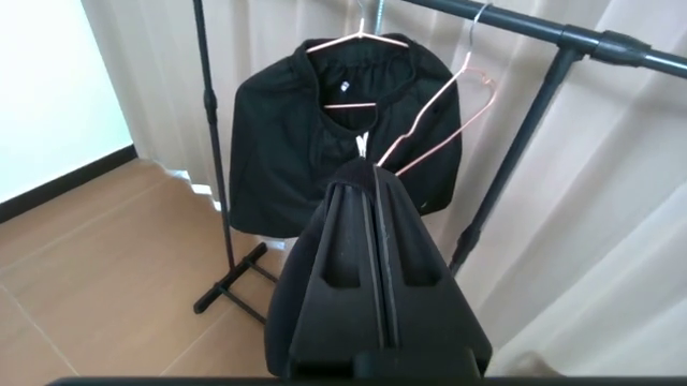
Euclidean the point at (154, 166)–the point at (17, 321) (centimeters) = 94.6
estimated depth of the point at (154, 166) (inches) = 77.4
